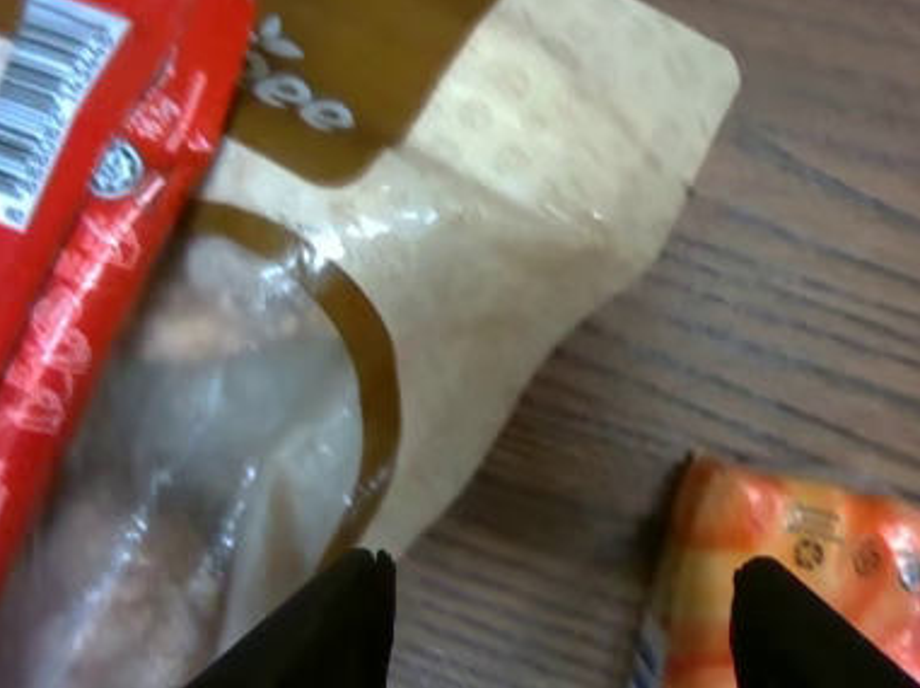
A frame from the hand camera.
Nudging the barcode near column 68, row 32 so it sits nearer the image's vertical centre line means moving it which way, right or left?
a: left
b: right
b: right
From the wrist camera's view, which side of the barcode faces away from the gripper: left or right?
a: left
b: right
a: left
